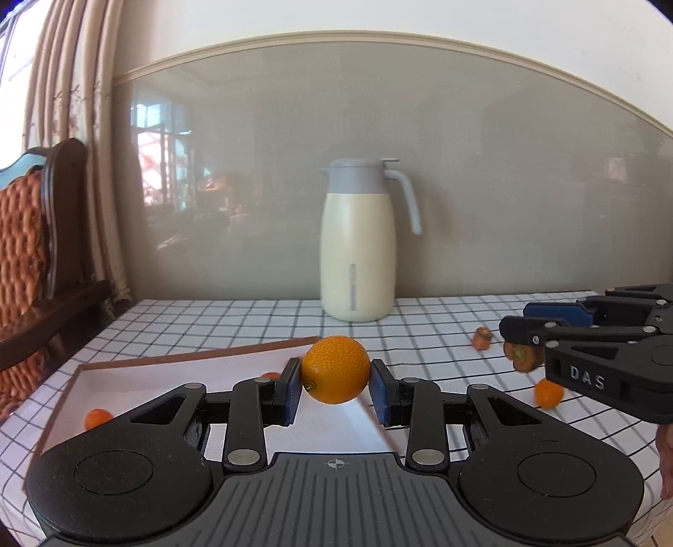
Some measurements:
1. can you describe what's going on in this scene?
a black two-jaw gripper is holding a round orange fruit up over a table with a grid pattern. there's a shallow white tray with a brown rim, a tall pitcher and a few more fruits around, and part of another black gripper comes in from the right. a tufted brown chair and a curtain are on the left.
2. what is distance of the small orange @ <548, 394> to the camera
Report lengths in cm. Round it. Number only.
29
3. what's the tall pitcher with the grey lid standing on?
it's standing on the table with the white and dark grid pattern.
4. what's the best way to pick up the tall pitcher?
by its side handle, keeping it upright
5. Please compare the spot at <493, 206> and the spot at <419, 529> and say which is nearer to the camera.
spot at <419, 529>
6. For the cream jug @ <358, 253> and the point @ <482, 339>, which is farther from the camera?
cream jug
